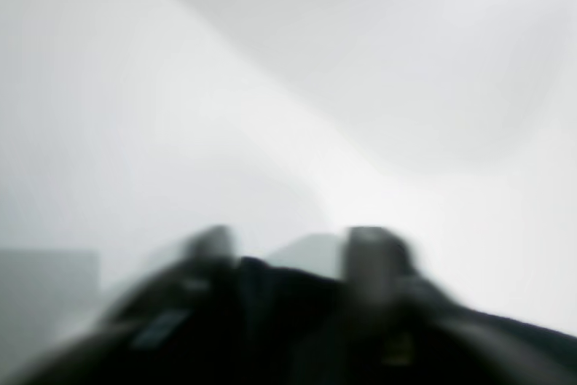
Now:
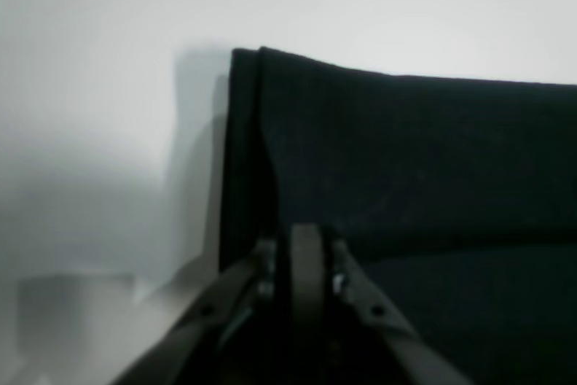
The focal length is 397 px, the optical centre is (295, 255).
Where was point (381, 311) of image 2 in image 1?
on the gripper
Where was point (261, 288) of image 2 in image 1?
on the gripper
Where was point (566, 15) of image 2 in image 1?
out of view
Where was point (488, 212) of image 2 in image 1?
out of view
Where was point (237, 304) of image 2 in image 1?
on the gripper
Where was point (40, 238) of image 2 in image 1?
out of view
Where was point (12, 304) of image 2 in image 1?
out of view
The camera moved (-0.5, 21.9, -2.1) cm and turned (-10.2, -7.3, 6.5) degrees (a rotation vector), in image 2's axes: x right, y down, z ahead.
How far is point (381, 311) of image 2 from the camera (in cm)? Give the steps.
Match in image 1: it moves with the camera, so can't triangulate
Depth by eye ≈ 8.7 cm
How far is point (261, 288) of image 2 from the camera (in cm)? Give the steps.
Match in image 1: it moves with the camera, so can't triangulate
Depth by eye ≈ 9.3 cm
